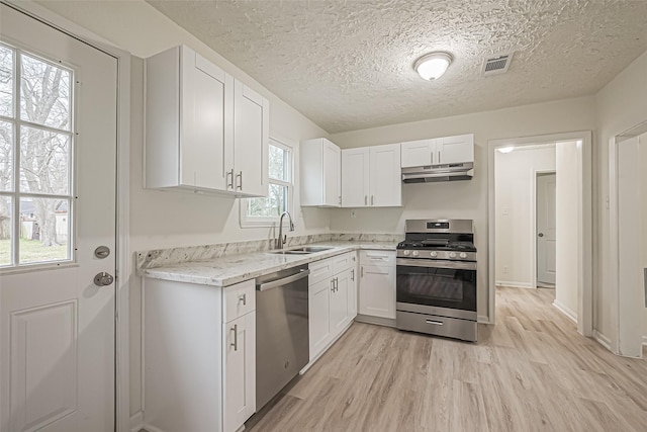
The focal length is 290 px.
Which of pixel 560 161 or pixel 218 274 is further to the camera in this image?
pixel 560 161

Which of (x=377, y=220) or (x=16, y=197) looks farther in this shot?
(x=377, y=220)

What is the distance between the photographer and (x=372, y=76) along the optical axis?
2.63 m

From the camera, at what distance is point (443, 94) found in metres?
3.02

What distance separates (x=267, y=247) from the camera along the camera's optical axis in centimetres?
291

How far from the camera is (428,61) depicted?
2.28 meters

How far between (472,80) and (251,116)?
6.83 feet

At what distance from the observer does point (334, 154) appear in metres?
3.74

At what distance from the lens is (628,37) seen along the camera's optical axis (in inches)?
81.2

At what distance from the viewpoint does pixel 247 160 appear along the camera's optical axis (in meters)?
2.15

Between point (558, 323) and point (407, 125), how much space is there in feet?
9.92

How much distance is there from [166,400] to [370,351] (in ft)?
5.69

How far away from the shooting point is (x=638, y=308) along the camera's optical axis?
8.37 feet

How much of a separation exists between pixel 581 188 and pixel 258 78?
3.55m

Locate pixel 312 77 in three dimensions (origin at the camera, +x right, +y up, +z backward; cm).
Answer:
(-10, 128, -265)

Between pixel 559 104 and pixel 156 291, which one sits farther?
pixel 559 104

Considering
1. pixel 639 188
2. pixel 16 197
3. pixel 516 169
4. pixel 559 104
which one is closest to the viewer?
pixel 16 197

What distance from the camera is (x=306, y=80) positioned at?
271cm

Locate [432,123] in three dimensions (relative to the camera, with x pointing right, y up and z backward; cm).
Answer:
(143, 121, -378)

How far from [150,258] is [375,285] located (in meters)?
2.42

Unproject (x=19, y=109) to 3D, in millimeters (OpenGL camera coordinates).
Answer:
(-1338, 467, -1267)

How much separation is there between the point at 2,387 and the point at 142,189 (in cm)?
106

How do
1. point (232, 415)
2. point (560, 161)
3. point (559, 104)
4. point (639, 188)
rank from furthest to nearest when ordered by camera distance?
point (560, 161) > point (559, 104) > point (639, 188) > point (232, 415)
